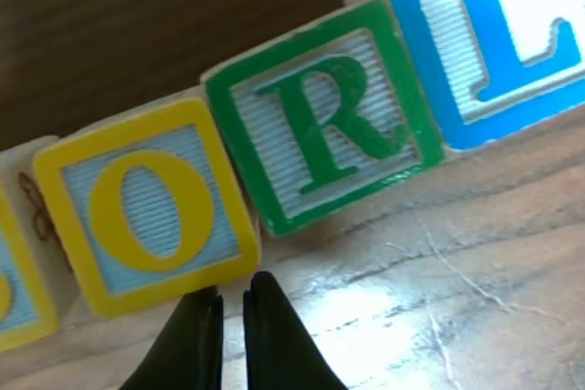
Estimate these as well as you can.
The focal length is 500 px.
Input: Suppose this picture is shown in a mirrored, selfie-style preview. Does the yellow-edged block at x=137, y=182 appear on the right or left side of the green block at x=319, y=105?
(a) right (b) left
Output: a
Input: If the yellow-edged block at x=137, y=182 started tipping sideways toward the green block at x=319, y=105, which side of the yellow-edged block at x=137, y=182, left or right as the camera sees it, would need a brace?
(a) left (b) right
Output: b
Input: Which is safer from a crop that removes the top part of the photo, the green block at x=319, y=105 or the yellow-edged block at x=137, y=182?
(a) the green block (b) the yellow-edged block
Output: b
Input: If you cropped rows off the bottom of the photo one at a time, which of the green block at x=319, y=105 or the yellow-edged block at x=137, y=182 would disappear first?
(a) the yellow-edged block (b) the green block
Output: a
